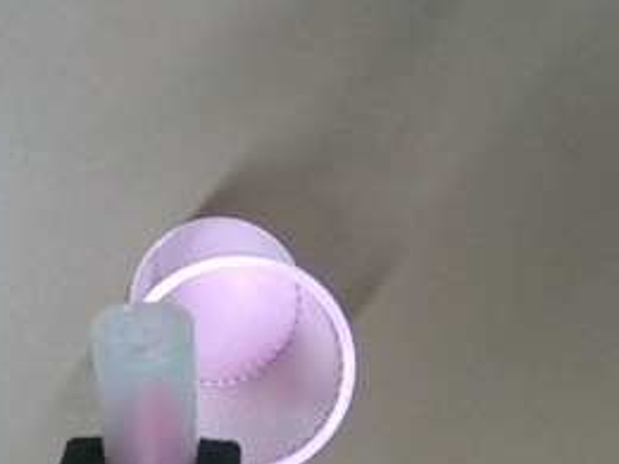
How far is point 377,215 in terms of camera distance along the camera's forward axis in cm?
44.7

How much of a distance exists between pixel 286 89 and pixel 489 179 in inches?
4.22

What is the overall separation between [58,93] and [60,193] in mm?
46

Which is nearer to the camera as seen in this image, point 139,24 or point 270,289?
point 139,24

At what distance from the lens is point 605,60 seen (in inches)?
17.77

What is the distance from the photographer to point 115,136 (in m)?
0.42

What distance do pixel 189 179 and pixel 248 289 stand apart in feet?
0.19

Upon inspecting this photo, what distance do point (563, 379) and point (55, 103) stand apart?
28.3cm

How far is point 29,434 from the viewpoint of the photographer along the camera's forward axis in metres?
0.44

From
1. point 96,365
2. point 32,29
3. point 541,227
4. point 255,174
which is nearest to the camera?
point 96,365

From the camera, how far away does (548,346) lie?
475 millimetres

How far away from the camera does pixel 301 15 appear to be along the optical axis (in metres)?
0.42

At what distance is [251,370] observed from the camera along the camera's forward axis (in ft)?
1.46

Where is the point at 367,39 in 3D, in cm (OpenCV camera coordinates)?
(2.6, -9.0, 42.9)

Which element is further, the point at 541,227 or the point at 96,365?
the point at 541,227

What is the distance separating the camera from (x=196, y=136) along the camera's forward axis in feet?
1.39

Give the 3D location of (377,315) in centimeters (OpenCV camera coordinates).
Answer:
(3.1, 4.0, 45.7)

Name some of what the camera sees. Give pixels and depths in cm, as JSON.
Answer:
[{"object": "magenta-pink felt-tip marker", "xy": [146, 439], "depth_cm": 13.8}]
